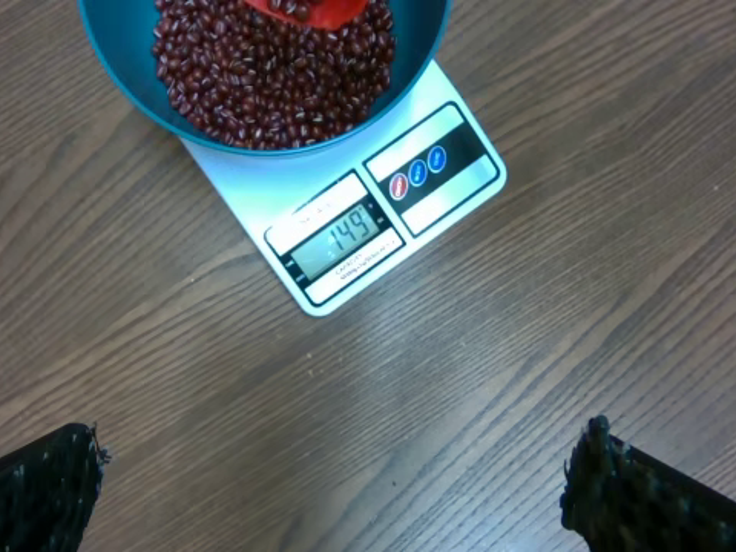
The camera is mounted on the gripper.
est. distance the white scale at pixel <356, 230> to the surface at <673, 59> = 9.6 inches.
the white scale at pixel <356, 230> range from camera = 12.0 inches.
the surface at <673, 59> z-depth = 13.3 inches.
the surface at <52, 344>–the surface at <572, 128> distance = 14.3 inches.
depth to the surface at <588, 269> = 13.0 inches.
